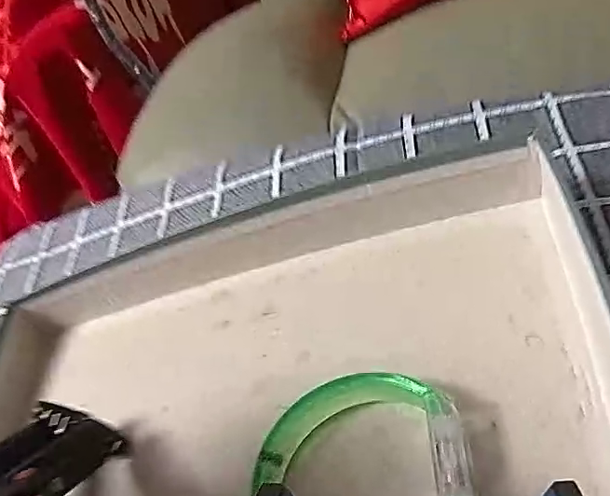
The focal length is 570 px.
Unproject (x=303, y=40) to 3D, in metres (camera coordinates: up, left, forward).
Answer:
(0.261, 0.011, 0.691)

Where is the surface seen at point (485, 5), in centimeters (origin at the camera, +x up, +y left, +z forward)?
(28.1, -18.7, 58.4)

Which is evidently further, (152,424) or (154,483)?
(152,424)

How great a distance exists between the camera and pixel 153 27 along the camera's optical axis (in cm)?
98.6

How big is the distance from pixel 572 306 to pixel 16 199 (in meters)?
0.915

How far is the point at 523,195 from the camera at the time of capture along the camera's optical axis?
22.9 centimetres

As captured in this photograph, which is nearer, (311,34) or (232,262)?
(232,262)

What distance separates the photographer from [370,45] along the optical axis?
2.158ft

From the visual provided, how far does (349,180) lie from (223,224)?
0.199ft

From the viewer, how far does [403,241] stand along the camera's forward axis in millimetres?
244

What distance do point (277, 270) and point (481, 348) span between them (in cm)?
10.5

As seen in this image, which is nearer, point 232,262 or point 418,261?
point 418,261

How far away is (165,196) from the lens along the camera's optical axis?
1.198 ft

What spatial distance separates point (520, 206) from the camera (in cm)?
23.1

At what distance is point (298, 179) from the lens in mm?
316

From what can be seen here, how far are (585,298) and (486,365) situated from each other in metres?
0.042

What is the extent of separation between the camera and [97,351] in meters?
0.284

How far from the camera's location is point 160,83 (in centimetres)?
69.9

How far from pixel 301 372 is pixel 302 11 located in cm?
68.3

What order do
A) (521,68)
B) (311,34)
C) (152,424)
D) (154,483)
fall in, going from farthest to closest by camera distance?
(311,34) > (521,68) > (152,424) > (154,483)

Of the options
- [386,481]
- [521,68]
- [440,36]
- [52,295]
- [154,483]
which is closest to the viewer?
[386,481]

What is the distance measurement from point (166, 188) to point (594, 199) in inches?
10.29

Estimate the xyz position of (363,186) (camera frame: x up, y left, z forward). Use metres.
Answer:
(0.026, -0.024, 0.238)
